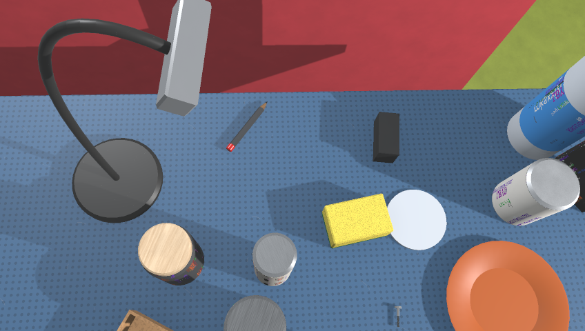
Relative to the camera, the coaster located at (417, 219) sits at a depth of 718 mm.
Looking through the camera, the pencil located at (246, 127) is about 744 mm away.
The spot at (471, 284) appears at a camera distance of 690 mm.
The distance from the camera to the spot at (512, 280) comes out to 697 mm.
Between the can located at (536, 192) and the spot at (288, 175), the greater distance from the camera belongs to the spot at (288, 175).
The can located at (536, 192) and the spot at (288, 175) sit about 348 mm from each other.
